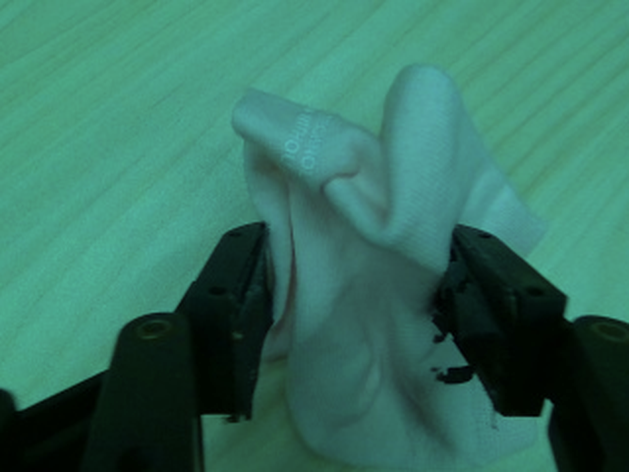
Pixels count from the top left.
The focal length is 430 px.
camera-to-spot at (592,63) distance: 136 millimetres
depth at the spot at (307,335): 95 millimetres
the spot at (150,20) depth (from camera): 133 millimetres
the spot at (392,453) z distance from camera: 95 millimetres
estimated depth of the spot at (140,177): 125 millimetres
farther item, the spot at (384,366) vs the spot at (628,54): the spot at (628,54)
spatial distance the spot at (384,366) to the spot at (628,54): 130 millimetres
